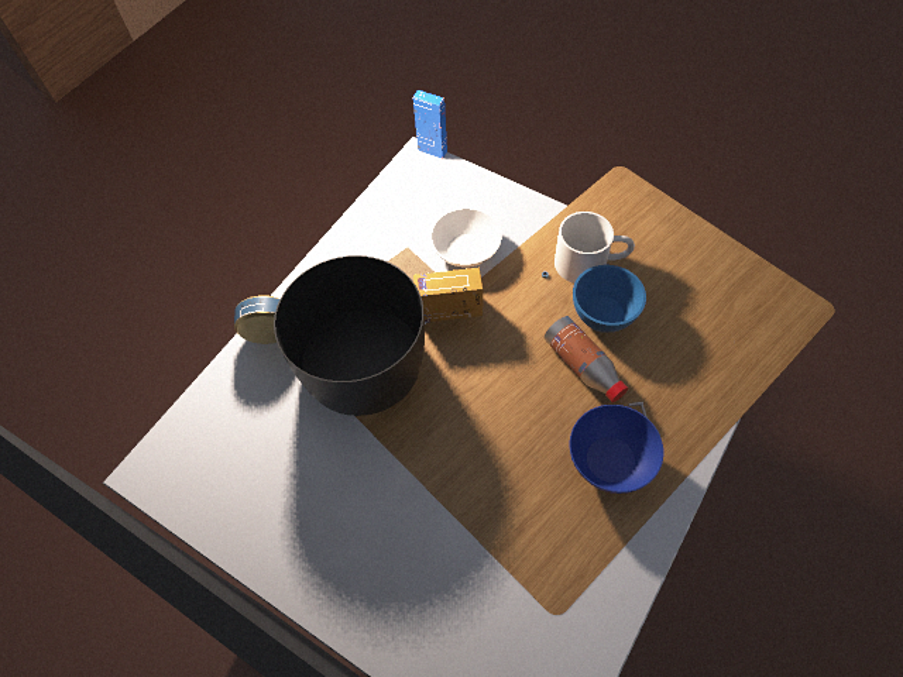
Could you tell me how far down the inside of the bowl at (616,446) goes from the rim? 5 cm
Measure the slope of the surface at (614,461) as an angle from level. 0 deg
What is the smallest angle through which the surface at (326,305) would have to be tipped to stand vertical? 7 deg
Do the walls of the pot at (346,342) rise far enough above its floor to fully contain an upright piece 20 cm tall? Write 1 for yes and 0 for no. 0
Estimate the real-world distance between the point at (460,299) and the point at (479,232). 17 cm
